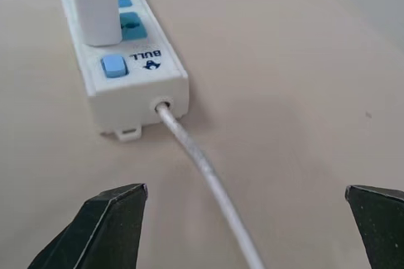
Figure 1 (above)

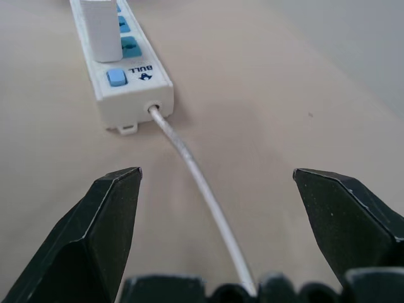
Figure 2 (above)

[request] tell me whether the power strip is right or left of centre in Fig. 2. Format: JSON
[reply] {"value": "left"}
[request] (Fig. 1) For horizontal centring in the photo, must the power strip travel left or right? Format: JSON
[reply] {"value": "right"}
